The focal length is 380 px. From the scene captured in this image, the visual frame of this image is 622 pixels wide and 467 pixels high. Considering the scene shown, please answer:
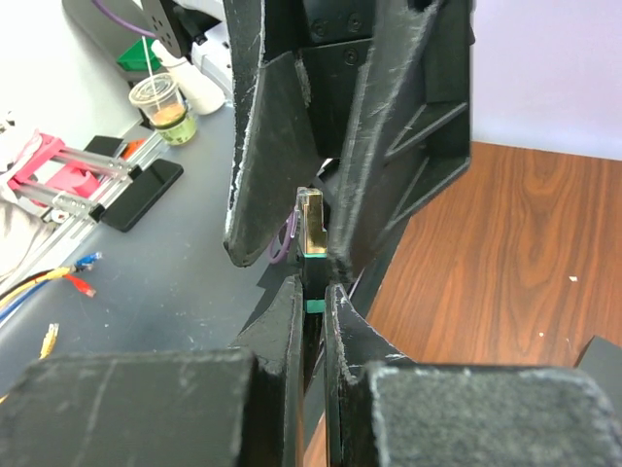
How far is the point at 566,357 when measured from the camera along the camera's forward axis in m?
0.408

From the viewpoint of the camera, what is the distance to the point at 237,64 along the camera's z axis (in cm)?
13.2

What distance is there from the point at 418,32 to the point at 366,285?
1.412ft

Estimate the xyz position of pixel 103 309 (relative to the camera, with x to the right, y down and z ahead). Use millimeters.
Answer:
(-333, 109, 587)

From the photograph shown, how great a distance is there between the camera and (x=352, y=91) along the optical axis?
6.10 inches

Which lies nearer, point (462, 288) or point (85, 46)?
point (462, 288)

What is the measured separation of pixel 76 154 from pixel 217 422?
100.1 cm

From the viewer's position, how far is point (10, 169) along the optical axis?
2.702ft

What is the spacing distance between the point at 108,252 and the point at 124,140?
1841 millimetres

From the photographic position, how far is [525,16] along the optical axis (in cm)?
49.8

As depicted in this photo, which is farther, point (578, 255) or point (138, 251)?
point (138, 251)

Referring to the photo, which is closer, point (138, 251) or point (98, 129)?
point (138, 251)

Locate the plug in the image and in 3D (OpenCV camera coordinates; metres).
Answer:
(311,229), at (-0.002, -0.003, 0.126)

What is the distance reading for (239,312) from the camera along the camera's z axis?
529 mm

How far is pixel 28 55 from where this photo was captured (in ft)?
5.902

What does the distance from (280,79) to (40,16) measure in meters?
2.333

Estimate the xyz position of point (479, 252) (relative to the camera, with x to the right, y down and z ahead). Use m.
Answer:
(0.215, 0.017, 0.508)

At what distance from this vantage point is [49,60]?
1.870 meters
